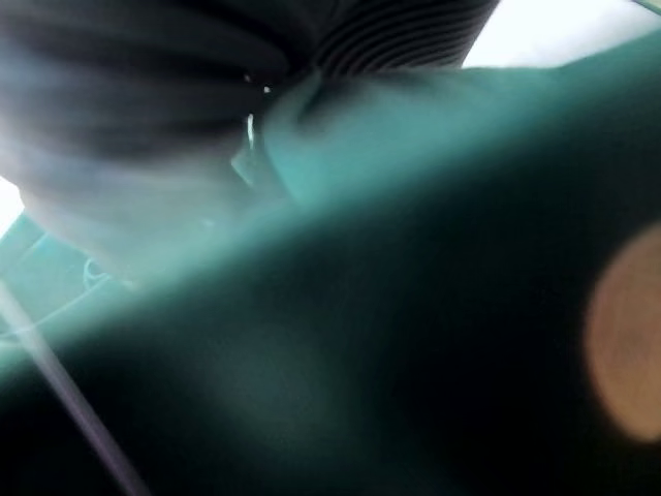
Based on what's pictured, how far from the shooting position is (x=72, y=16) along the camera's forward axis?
0.066 meters

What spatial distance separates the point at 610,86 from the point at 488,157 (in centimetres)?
9.1

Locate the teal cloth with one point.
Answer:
[414, 310]

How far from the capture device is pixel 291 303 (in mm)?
63

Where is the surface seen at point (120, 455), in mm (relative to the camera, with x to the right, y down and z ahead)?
(-32, 31, 54)

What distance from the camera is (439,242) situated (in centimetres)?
6.6

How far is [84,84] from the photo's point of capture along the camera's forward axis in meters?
0.080

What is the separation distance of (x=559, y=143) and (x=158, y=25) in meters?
0.110

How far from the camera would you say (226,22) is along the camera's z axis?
7.0cm

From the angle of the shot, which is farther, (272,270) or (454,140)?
(454,140)

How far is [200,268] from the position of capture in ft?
0.216

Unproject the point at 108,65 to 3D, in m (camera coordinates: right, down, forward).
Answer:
(-0.041, -0.039, 0.065)

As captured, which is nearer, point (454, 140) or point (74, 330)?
point (74, 330)

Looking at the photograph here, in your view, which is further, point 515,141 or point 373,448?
point 515,141

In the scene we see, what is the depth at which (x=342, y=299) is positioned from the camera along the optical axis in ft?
0.207

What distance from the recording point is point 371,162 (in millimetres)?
71

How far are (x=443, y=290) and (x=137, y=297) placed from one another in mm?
60

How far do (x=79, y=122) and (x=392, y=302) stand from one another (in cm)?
6.9
